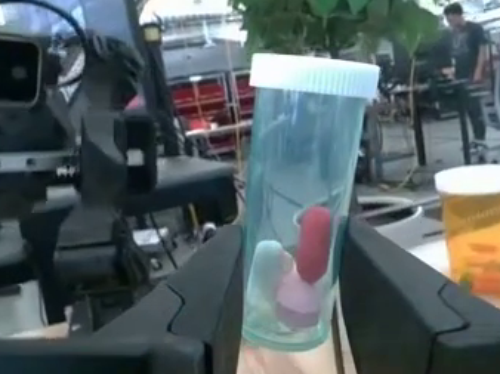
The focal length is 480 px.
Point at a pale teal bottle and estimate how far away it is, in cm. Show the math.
Pixel: (302, 219)
Endpoints: (292, 351), (315, 58)
Span in pixels = √((315 - 292)² + (351 - 58)²) = 294 px
True span ≈ 6.2 cm
Distance = focal length × true span / span in pixels = 480 × 6.2 / 294 = 10.1 cm
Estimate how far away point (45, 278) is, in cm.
86.5
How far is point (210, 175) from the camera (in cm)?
101.4
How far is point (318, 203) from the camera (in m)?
0.10
